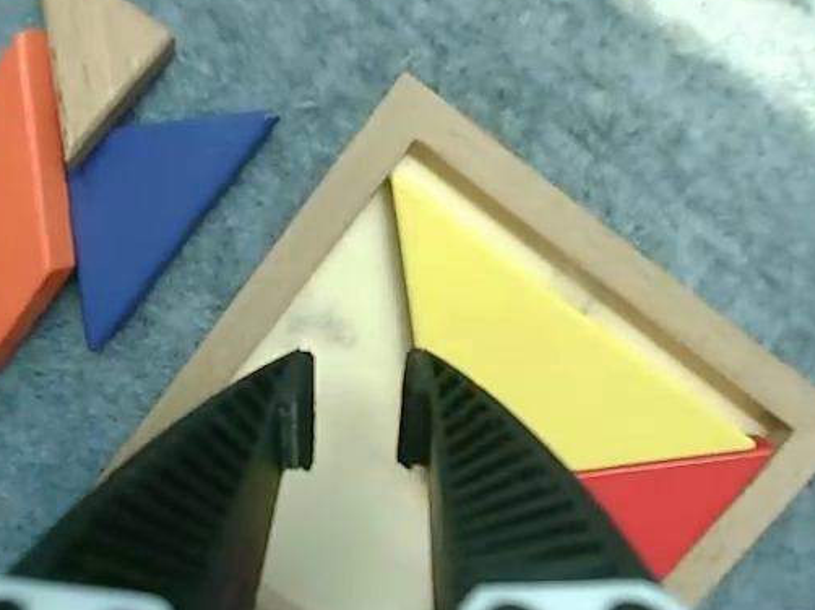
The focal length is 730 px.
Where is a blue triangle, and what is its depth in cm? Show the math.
Position in the image: (153, 179)
Edge pixels: (86, 159), (188, 237)
Span in the image = √((188 − 86)² + (237 − 159)²) = 128 px
Physical span ≈ 2.6 cm
Distance = focal length × physical span / span in the image = 730 × 2.6 / 128 = 14.8 cm
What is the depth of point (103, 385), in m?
0.165
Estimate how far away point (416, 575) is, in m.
0.165
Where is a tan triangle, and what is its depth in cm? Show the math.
Position in the image: (109, 47)
Edge pixels: (51, 52), (170, 33)
Span in the image = √((170 − 51)² + (52 − 33)²) = 121 px
Physical span ≈ 2.4 cm
Distance = focal length × physical span / span in the image = 730 × 2.4 / 121 = 14.5 cm
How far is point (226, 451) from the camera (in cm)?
10.1
